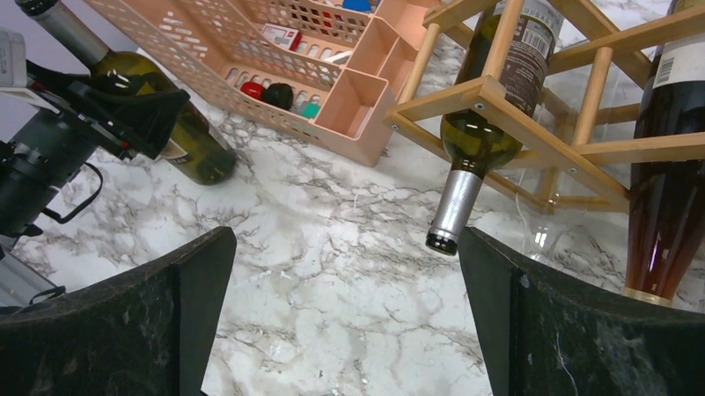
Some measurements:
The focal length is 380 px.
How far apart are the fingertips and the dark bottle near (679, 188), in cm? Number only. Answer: 27.1
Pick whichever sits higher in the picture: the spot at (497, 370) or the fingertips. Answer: the fingertips
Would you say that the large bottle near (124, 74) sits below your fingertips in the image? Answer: no
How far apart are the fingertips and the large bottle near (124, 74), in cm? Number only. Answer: 35.2
